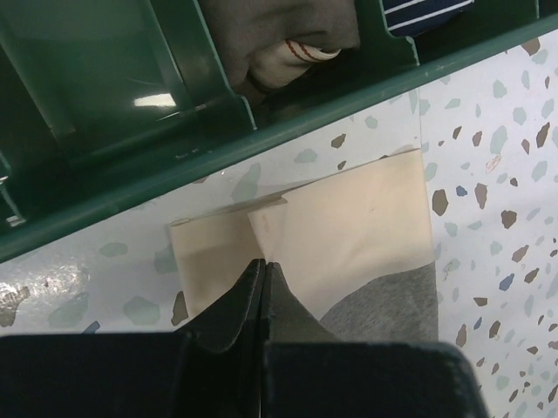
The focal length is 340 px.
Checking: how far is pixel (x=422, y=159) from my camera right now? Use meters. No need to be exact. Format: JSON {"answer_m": 0.22}
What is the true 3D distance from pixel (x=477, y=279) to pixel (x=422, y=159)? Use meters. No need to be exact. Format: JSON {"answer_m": 0.12}
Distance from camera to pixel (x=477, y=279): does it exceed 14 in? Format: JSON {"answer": false}
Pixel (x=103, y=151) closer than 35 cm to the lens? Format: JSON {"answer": true}
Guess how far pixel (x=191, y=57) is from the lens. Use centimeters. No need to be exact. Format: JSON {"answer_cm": 12}
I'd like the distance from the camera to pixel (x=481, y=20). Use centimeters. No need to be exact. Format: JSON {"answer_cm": 13}
